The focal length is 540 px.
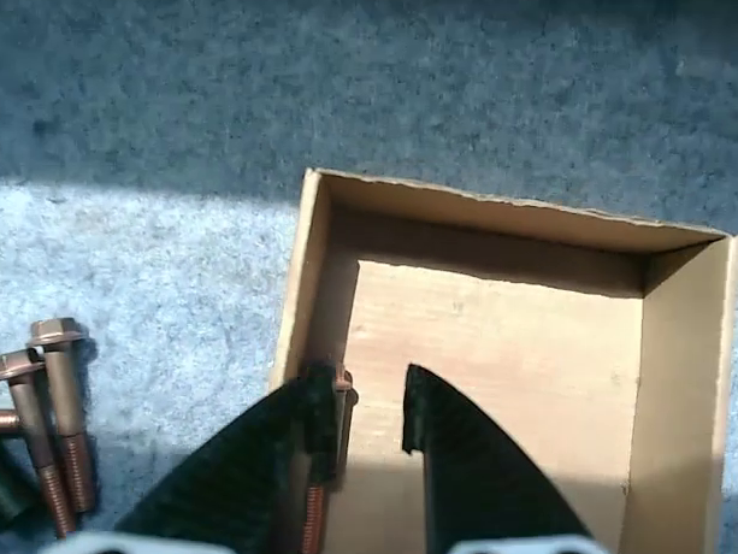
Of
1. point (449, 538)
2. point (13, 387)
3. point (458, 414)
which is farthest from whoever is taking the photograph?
point (13, 387)

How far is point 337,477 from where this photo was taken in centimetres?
21.9

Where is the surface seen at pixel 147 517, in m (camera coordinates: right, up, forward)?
(-0.033, -0.035, 0.080)

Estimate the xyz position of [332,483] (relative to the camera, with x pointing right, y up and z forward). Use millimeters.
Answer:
(-15, -83, 219)

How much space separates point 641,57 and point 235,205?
0.19m

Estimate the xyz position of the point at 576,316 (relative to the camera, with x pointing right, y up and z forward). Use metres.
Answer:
(0.087, -0.016, 0.227)

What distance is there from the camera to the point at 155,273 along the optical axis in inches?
8.84

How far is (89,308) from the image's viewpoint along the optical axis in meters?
0.22

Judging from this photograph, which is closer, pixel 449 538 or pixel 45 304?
pixel 449 538

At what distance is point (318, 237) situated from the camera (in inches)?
7.68

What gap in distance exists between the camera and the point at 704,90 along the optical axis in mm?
237

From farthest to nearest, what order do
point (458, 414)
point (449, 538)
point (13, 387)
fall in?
point (13, 387)
point (458, 414)
point (449, 538)

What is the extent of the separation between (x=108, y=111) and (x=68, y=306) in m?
0.08

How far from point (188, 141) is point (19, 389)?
11.6cm

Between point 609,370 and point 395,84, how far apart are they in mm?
151

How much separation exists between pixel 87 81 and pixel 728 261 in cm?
25.7

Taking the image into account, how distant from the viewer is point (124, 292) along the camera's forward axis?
0.733 ft

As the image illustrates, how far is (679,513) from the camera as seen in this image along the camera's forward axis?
7.60 inches

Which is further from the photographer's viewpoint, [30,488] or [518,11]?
[518,11]

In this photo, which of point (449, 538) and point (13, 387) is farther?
point (13, 387)

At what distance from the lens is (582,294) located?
228 millimetres

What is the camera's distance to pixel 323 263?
8.81 inches

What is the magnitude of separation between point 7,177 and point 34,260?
1.43 inches
